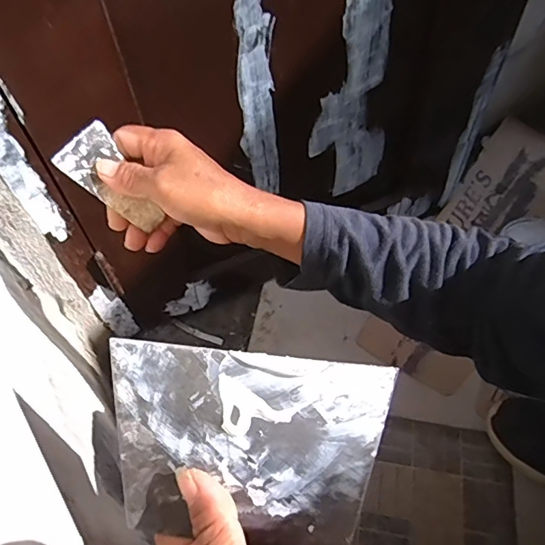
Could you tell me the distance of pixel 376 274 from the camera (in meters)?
0.404

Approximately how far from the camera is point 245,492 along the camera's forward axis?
0.815ft

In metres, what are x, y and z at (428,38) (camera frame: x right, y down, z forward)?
(0.218, -0.326, 0.683)

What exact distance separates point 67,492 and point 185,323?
0.570m

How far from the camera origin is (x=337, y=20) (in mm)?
535

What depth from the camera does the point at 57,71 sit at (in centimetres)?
63.5

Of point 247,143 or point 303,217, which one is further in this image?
point 247,143

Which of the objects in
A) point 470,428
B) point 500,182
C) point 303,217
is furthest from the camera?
point 500,182

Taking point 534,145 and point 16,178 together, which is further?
point 534,145

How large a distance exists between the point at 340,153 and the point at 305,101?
4.87 inches

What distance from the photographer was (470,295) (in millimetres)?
383

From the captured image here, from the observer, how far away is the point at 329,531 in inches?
9.55

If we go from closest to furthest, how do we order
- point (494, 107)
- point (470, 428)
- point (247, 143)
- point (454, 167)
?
1. point (247, 143)
2. point (470, 428)
3. point (454, 167)
4. point (494, 107)

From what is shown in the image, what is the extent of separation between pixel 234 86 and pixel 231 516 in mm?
447

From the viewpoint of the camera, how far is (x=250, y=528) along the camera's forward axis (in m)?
0.249

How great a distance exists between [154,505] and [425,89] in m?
0.712

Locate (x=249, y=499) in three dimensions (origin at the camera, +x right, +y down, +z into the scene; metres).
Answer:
(-0.012, 0.115, 0.248)

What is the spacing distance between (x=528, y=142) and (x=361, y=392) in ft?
3.419

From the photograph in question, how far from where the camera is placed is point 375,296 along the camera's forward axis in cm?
41.5

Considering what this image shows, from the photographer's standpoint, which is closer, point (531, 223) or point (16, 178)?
point (16, 178)

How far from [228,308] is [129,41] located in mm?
498

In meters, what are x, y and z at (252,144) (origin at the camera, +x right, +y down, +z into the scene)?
(-0.025, -0.163, 0.622)

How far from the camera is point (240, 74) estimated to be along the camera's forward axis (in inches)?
21.12
